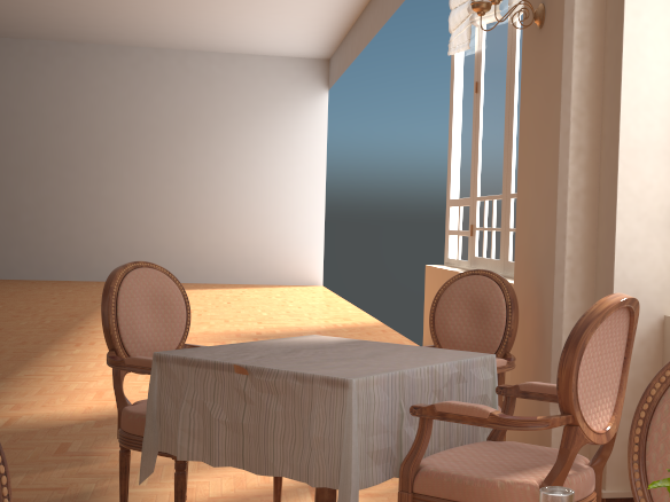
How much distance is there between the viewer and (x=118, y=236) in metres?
17.7

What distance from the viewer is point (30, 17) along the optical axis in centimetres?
1557

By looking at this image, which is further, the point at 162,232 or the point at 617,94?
the point at 162,232

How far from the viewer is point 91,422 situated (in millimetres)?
5535

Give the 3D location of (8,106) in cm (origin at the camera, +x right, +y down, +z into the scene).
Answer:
(-537, -240, 1748)

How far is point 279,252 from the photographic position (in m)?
18.0

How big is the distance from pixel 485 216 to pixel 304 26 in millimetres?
9087

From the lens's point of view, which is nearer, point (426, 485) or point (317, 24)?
point (426, 485)

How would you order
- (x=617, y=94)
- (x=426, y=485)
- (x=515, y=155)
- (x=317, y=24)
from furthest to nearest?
(x=317, y=24) > (x=515, y=155) > (x=617, y=94) > (x=426, y=485)

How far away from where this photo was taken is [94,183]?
17.7 m

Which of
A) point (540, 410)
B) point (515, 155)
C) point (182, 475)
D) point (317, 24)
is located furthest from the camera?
point (317, 24)

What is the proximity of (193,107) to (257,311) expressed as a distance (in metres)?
6.27

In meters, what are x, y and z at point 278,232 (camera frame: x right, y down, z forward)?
(-0.98, -0.33, 18.03)

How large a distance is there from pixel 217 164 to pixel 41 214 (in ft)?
9.87

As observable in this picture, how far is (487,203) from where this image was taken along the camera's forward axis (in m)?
6.73

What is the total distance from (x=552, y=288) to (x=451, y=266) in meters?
3.90

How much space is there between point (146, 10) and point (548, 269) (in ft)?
38.8

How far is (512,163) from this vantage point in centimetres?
613

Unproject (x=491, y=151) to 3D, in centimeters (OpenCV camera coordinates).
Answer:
(103, -66, 665)

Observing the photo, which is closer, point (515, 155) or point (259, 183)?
point (515, 155)

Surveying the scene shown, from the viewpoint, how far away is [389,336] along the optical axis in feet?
33.1

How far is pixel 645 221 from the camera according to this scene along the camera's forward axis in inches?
141

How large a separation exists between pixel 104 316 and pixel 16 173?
14.6m
